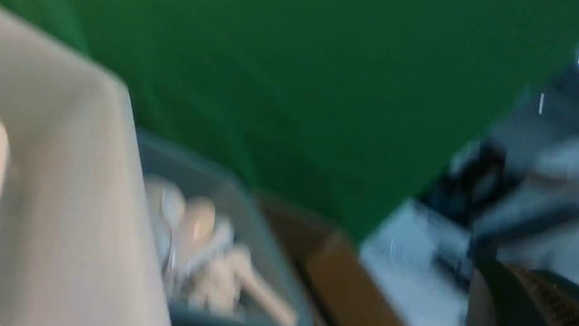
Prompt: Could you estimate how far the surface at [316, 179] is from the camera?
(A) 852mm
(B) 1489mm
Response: A

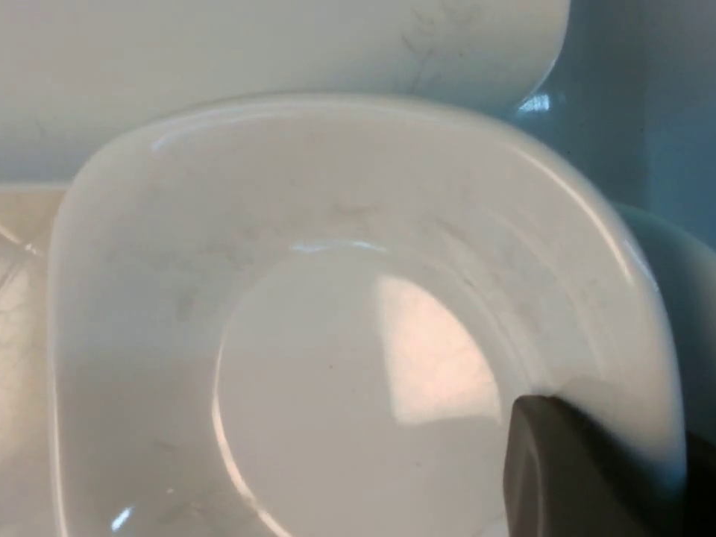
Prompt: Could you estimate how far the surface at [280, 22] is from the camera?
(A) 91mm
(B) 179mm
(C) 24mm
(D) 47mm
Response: B

